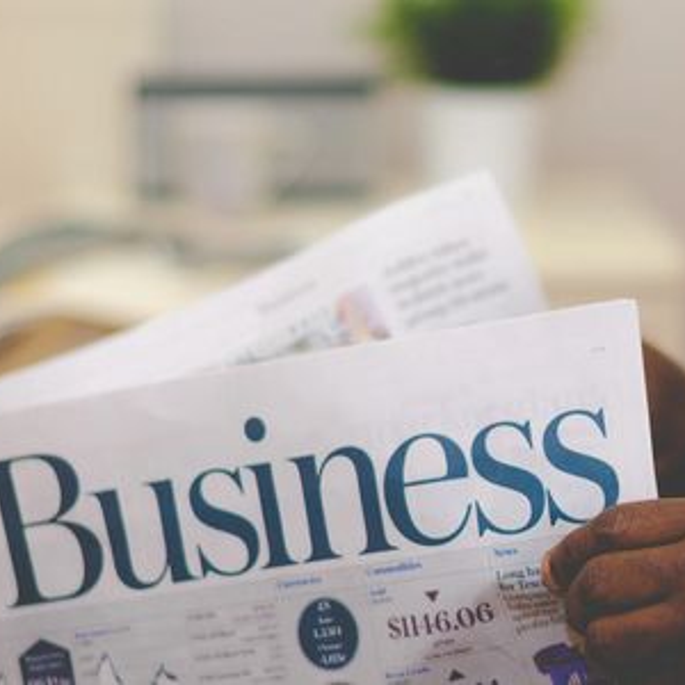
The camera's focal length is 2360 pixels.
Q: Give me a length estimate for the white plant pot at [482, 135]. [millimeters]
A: Estimated 121 millimeters.
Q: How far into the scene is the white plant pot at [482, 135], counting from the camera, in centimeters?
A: Roughly 236.5 centimeters.
